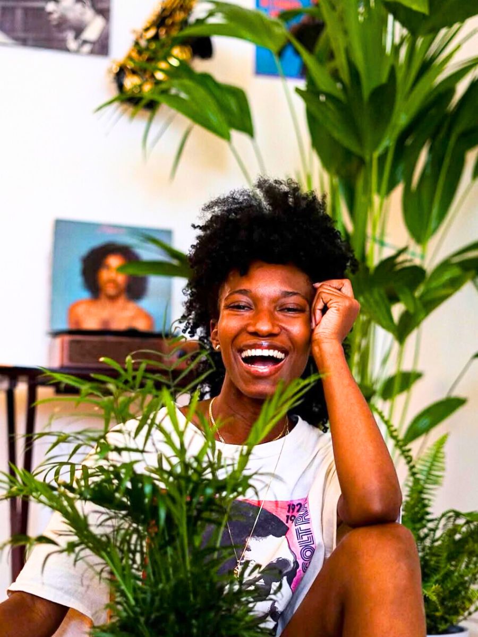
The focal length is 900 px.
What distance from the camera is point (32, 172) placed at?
2.55 meters

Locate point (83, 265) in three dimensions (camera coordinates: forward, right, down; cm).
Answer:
(253, -44, -15)

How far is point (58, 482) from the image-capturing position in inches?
39.0

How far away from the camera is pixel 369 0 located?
1.98 meters

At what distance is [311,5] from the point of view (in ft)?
9.38

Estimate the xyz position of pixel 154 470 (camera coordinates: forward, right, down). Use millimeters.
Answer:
(919, -86, 156)

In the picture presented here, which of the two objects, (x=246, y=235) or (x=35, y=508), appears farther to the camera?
(x=35, y=508)

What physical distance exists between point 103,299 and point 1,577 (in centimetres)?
80

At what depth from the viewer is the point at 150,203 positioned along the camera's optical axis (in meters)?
2.64

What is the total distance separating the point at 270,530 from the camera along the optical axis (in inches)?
51.5

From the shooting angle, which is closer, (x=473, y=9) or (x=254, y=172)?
(x=473, y=9)

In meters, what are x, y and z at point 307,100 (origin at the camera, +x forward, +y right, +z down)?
(1.96, 0.15, -0.47)

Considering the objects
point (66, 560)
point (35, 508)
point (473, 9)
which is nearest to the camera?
point (66, 560)

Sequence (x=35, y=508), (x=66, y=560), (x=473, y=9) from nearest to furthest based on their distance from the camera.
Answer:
(x=66, y=560), (x=473, y=9), (x=35, y=508)

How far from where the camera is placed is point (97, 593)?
1.29m

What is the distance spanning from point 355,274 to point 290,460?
1.98 ft

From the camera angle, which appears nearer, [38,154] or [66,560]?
[66,560]

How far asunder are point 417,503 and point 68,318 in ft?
3.66

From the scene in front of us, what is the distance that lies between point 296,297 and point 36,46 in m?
1.52

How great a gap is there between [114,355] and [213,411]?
844mm

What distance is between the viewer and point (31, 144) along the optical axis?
2.55 m

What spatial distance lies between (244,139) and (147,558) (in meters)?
2.00

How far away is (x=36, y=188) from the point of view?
8.36 ft
